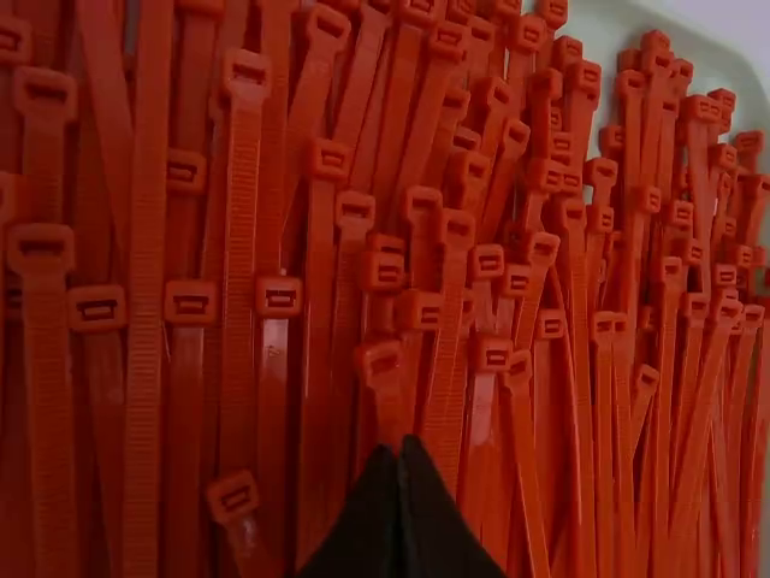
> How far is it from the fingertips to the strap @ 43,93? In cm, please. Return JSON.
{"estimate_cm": 9.4}
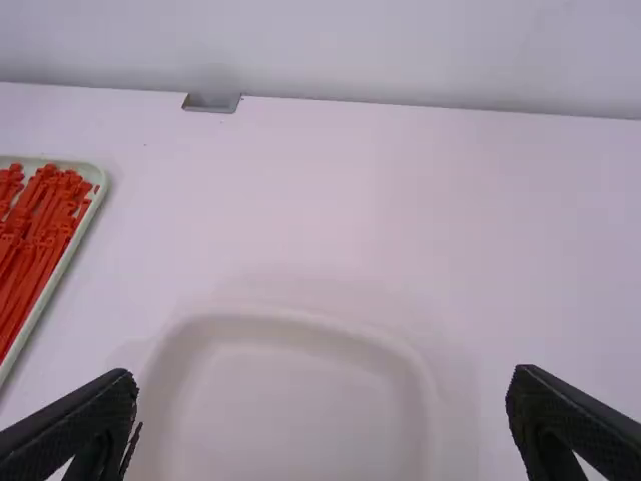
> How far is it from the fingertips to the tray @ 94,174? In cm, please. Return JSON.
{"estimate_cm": 38.8}
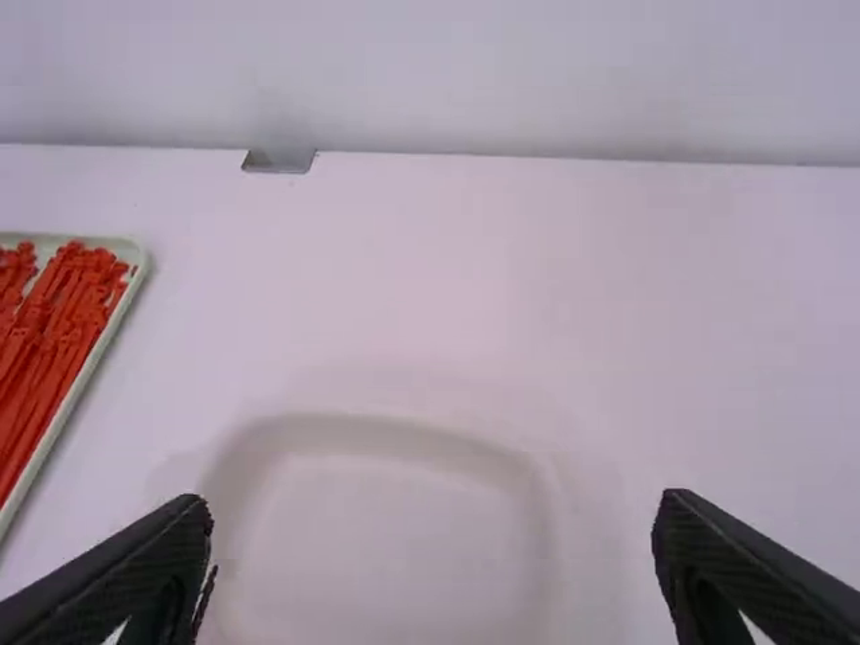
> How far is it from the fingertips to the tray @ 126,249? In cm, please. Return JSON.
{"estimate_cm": 41.6}
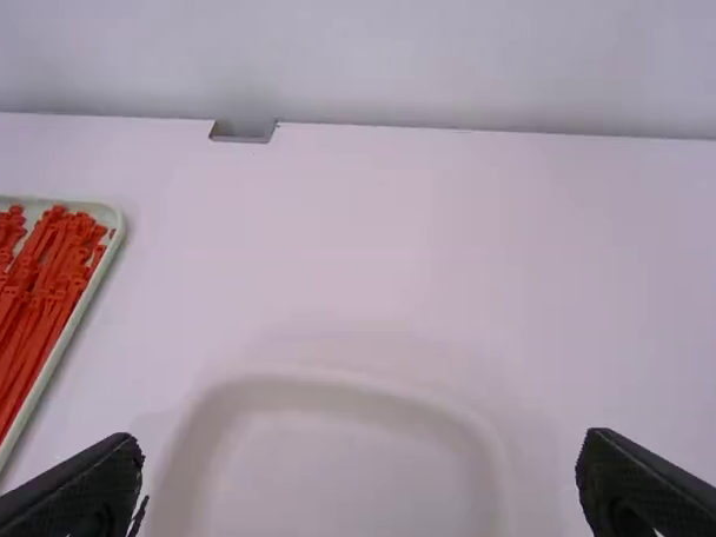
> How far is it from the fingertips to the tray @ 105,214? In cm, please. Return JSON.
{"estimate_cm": 39.2}
